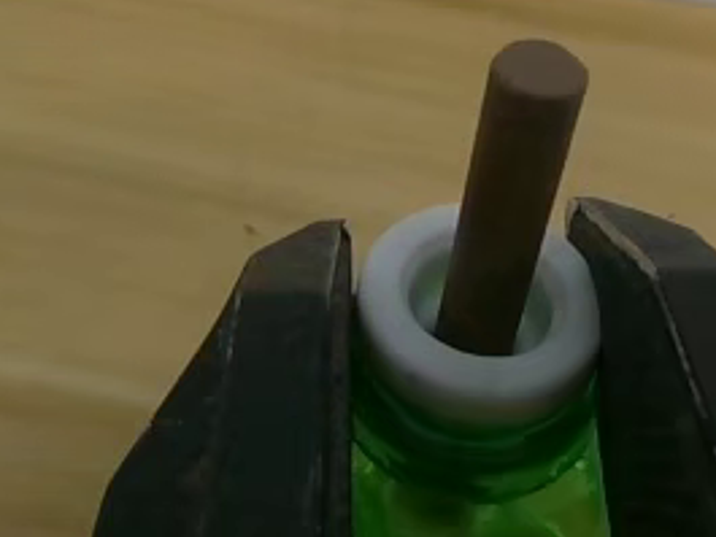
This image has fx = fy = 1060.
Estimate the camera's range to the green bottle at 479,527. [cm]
roughly 9.5 cm

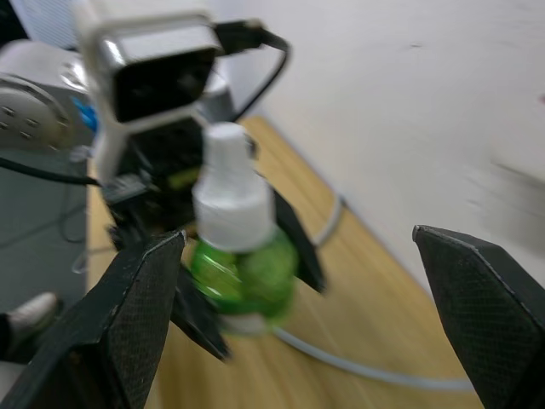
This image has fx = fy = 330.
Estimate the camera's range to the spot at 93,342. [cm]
roughly 5.7 cm

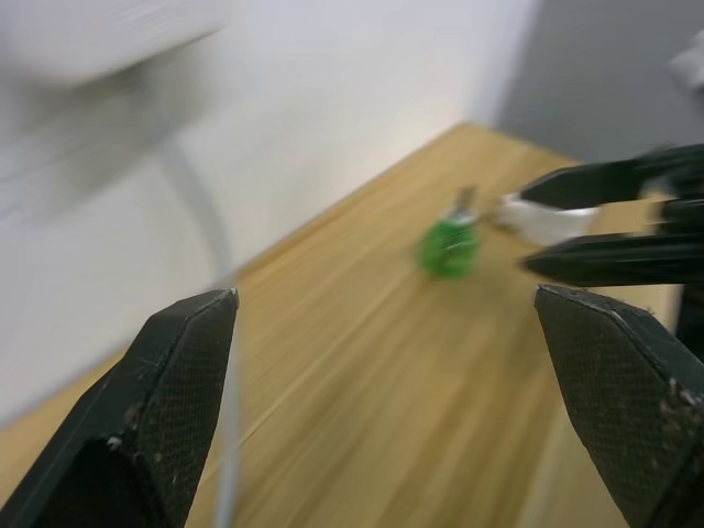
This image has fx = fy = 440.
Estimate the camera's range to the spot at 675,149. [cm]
roughly 21.4 cm

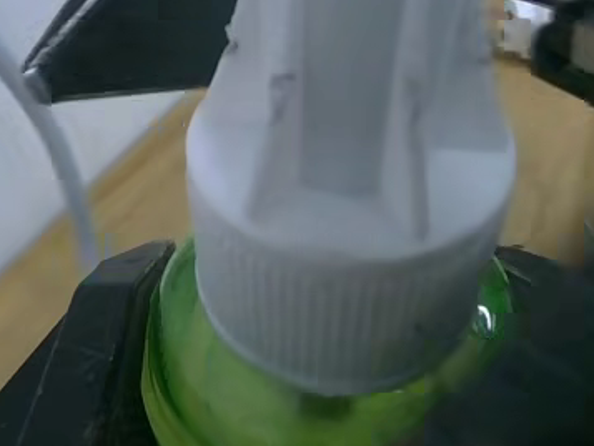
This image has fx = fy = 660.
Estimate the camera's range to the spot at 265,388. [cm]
roughly 6.6 cm

